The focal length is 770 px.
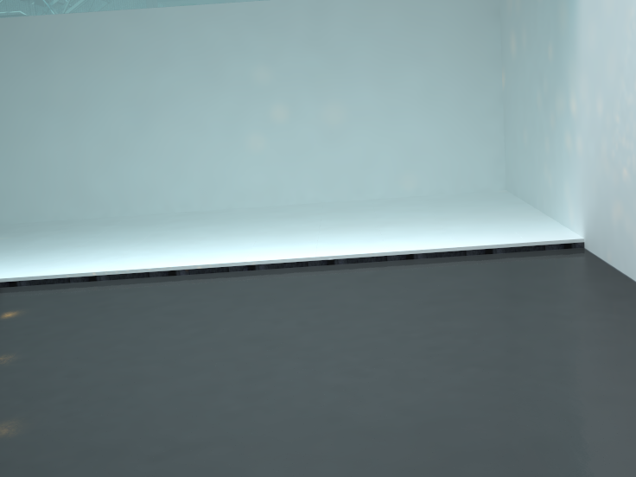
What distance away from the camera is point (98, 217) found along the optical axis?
7.15 metres

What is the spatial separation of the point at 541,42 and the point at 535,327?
9.21 feet

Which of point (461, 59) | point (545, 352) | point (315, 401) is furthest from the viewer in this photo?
point (461, 59)

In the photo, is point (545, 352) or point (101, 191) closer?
point (545, 352)

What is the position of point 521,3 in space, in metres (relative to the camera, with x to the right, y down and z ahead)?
(1.60, -1.84, 5.89)

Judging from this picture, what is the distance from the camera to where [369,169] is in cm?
699

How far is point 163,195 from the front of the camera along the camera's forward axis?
23.3ft

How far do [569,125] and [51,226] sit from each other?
14.6ft

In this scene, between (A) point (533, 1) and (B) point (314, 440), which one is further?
(A) point (533, 1)

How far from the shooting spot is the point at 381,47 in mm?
6778

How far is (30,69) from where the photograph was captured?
691 centimetres

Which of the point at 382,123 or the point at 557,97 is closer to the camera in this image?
the point at 557,97

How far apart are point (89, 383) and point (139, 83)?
14.2 feet

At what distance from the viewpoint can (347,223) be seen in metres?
5.90

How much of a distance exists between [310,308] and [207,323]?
0.52 m

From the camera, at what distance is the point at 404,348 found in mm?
3209

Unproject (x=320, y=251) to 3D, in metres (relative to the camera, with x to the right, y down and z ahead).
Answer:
(0.02, 0.09, 4.95)

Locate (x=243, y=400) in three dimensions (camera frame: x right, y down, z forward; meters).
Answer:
(-0.27, 0.59, 2.81)

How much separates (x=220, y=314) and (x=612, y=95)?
239 centimetres

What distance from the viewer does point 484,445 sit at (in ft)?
7.59

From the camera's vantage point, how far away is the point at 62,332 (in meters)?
3.84

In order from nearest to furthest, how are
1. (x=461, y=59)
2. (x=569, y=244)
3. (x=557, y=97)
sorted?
(x=569, y=244)
(x=557, y=97)
(x=461, y=59)

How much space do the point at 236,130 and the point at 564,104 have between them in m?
3.11
